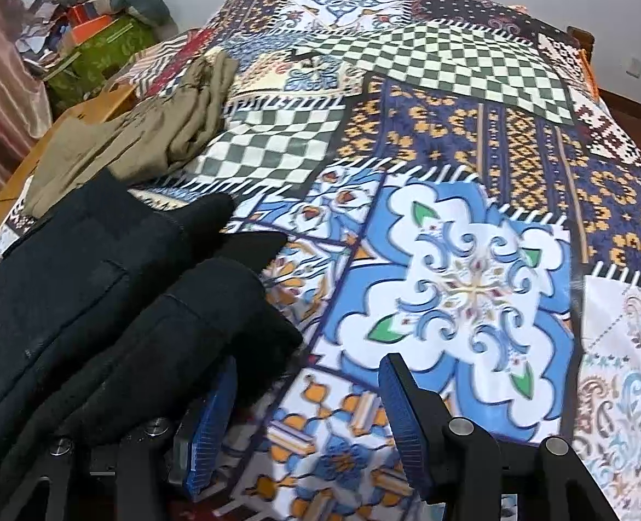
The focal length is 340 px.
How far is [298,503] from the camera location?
103 mm

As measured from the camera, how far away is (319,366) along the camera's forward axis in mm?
142

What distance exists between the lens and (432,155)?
204 mm

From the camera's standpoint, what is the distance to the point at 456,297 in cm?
15.7

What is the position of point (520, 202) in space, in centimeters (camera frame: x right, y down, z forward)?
(12.8, -3.9, 18.7)

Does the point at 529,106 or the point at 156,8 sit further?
the point at 156,8

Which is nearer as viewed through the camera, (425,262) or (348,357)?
(348,357)

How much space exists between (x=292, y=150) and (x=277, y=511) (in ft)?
0.72

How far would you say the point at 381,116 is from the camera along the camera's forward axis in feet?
0.76

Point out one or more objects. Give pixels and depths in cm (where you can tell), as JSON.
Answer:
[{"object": "black pants", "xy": [58, 312]}, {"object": "bed", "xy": [279, 141], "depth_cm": 23.9}]

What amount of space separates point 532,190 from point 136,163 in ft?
0.94

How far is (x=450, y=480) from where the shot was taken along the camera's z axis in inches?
2.32

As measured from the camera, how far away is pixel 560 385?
0.13 meters

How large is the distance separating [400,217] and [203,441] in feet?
0.51

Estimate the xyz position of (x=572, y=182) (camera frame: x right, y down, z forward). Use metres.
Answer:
(0.180, -0.058, 0.187)

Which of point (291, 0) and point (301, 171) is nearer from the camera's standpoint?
point (301, 171)

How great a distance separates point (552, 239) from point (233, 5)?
0.66m

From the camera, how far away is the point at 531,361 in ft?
0.44
